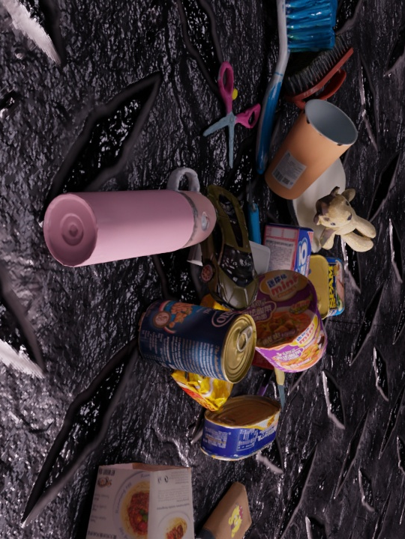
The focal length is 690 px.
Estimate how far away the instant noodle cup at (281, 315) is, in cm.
86.6
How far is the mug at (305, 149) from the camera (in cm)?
90.0
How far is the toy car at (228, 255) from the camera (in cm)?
78.6
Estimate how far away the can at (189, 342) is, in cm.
75.7
